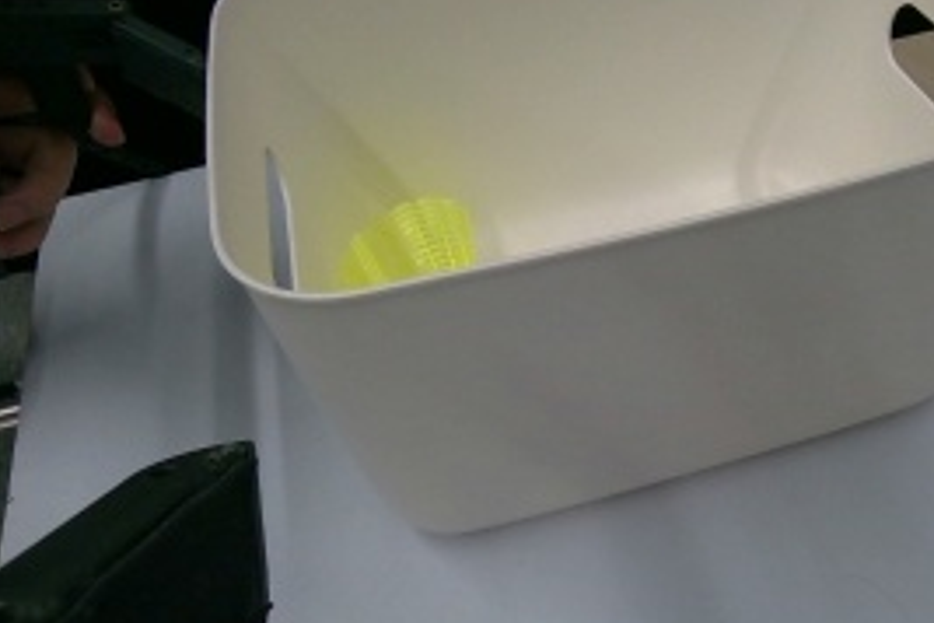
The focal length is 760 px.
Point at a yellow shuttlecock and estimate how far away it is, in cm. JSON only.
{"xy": [418, 243], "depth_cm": 32.1}
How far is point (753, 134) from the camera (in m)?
0.390
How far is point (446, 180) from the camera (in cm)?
36.3
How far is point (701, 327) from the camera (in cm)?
21.8
